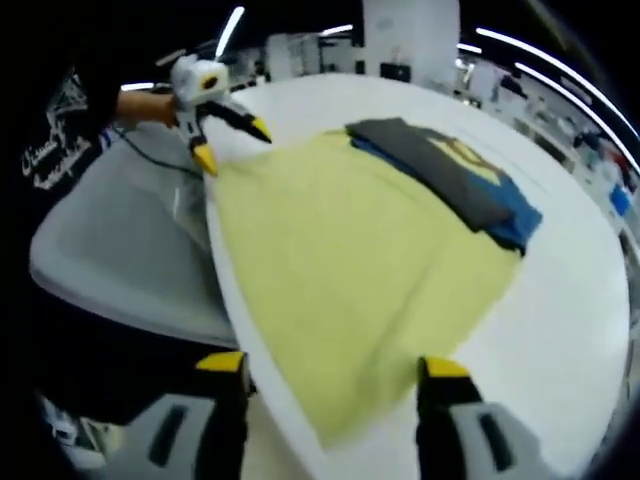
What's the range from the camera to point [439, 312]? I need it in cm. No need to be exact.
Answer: 14 cm
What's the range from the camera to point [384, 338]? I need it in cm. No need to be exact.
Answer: 13 cm
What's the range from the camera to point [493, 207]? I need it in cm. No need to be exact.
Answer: 20 cm
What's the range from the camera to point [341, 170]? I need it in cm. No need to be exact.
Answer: 25 cm
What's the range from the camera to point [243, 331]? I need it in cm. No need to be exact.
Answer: 14 cm
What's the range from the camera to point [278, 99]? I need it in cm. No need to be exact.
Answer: 61 cm
